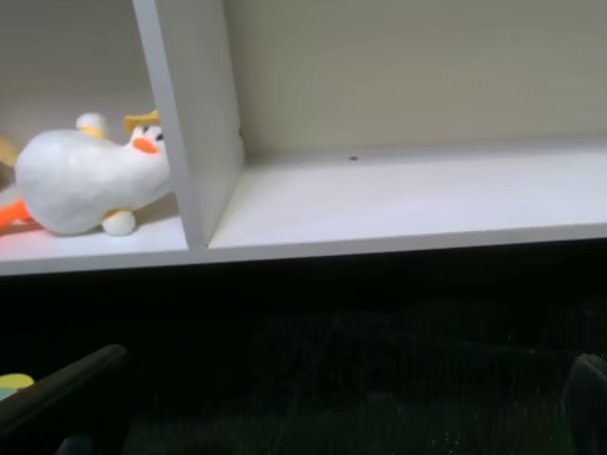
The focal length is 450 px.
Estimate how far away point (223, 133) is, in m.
0.378
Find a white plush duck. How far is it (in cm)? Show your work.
Pixel: (90, 179)
Edges: (55, 132), (61, 233)
Apparent size = sqrt((61 - 55)**2 + (233 - 132)**2) = 101 px
Real size ~ 7.4 cm
Distance from the camera = focal length * real size / apparent size = 450 * 7.4 / 101 = 33.0 cm
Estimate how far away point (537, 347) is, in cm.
33.8
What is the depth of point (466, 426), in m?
0.282
